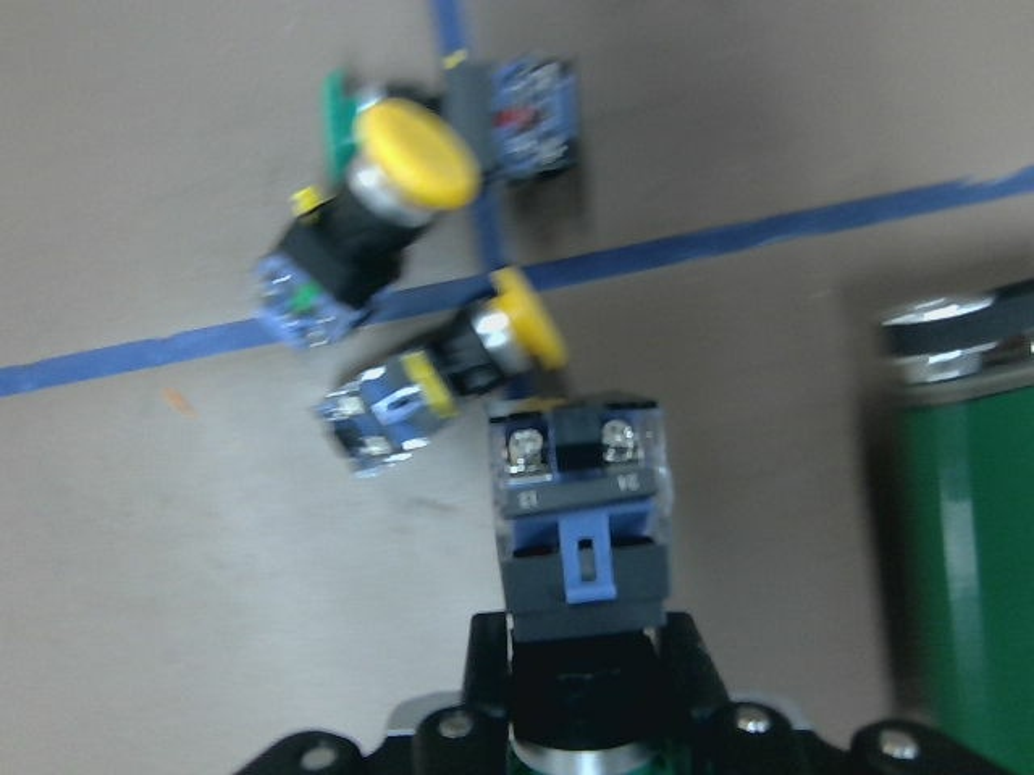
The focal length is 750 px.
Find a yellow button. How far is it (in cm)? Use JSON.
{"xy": [428, 162], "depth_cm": 21.0}
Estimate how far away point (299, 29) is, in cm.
25.3
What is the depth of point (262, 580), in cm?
27.8
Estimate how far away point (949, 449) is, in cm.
21.5
